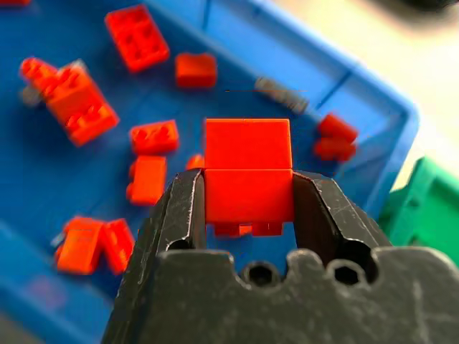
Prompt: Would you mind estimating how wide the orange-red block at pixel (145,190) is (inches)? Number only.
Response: 0.7

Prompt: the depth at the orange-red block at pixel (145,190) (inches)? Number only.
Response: 6.7

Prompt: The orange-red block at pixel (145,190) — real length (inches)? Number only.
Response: 1.2

